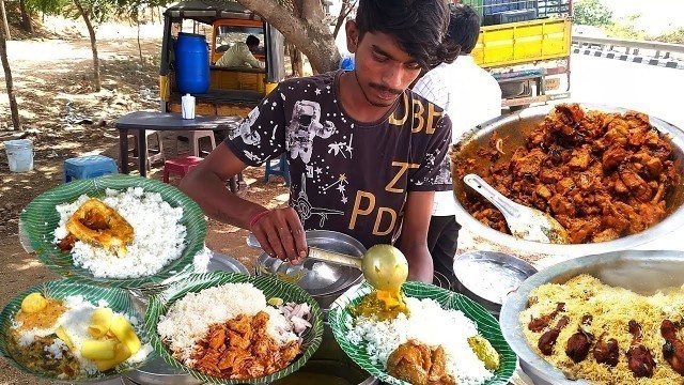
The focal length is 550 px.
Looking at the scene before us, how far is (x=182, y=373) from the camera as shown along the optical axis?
116cm

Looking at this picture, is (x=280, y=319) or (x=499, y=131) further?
(x=499, y=131)

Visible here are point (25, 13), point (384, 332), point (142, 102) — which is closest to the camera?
point (384, 332)

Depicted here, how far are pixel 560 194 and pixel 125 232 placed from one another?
1.23m

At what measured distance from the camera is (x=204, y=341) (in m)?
1.20

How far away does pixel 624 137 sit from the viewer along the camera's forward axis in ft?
5.56

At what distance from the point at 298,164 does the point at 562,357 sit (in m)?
1.05

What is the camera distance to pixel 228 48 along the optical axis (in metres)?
8.77

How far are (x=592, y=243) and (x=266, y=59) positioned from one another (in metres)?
6.32

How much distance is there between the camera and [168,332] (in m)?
1.20

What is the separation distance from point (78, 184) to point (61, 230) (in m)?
0.19

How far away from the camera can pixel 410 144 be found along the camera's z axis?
187 centimetres

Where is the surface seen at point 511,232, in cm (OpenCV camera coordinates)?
(46, 11, 150)

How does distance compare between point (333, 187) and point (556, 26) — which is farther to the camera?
point (556, 26)

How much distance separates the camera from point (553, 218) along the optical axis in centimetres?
156

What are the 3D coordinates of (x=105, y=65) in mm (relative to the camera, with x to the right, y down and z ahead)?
(-5727, -3064, 13266)

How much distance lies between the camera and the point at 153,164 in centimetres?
752

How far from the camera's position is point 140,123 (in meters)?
5.84

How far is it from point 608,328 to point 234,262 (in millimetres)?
1176

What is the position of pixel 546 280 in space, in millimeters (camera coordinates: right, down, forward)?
(519, 224, 1392)

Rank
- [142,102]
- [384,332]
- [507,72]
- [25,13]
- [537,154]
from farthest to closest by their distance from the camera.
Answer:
[25,13], [142,102], [507,72], [537,154], [384,332]

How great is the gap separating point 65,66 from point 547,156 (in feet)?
44.1
